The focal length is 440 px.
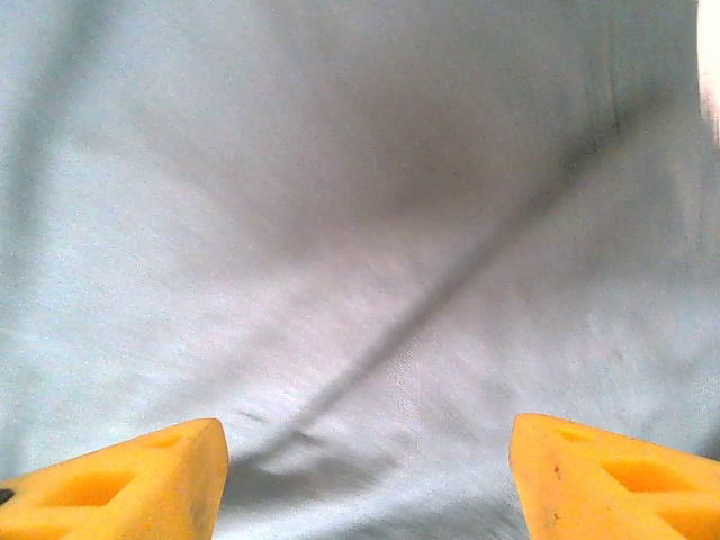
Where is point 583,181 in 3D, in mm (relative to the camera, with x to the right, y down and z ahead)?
(73, -29, 144)

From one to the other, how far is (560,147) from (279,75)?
0.10 meters

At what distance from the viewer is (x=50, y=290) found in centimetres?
19.0

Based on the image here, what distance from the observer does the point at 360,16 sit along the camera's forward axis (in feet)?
0.50

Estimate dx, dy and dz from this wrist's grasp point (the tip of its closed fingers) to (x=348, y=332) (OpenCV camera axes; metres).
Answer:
(-0.007, -0.012, 0.072)

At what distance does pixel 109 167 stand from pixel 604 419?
211 mm

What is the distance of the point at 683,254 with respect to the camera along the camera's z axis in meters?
0.14

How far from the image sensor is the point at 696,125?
5.35 inches

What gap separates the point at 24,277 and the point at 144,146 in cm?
8.4

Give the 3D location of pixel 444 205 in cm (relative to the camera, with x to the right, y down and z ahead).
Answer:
(2.9, -2.2, 15.4)

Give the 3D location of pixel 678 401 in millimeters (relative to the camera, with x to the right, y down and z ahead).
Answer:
(106, 44, 146)

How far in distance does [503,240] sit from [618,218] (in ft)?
0.12

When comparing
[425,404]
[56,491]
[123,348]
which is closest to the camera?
[56,491]

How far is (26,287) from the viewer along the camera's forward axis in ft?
0.63

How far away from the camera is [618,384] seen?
0.15m

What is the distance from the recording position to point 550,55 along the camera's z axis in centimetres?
14.2

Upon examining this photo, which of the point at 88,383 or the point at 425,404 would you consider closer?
the point at 425,404

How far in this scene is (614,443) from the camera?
0.245ft

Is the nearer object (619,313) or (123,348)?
(619,313)

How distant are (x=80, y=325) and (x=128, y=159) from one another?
0.248 feet

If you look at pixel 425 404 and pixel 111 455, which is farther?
pixel 425 404

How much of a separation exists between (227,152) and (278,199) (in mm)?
27

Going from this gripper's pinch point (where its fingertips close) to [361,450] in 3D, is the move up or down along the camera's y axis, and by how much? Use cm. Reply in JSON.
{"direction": "down", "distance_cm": 3.4}

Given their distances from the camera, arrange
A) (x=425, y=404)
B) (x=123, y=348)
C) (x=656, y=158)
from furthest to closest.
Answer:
(x=123, y=348), (x=425, y=404), (x=656, y=158)

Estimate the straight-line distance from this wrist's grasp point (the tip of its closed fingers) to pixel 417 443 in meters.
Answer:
0.08

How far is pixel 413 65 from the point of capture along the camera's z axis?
0.493 ft

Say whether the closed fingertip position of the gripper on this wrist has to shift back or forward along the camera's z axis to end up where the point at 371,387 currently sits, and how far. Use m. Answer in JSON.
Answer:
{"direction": "forward", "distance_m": 0.073}
